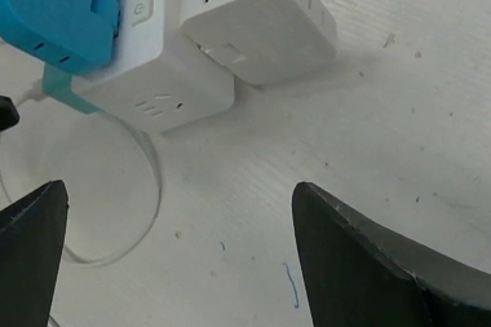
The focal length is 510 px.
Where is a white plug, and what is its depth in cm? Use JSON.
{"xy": [255, 18], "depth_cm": 21.4}
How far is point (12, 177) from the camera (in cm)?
39.4
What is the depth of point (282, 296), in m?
0.271
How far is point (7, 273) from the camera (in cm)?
10.1
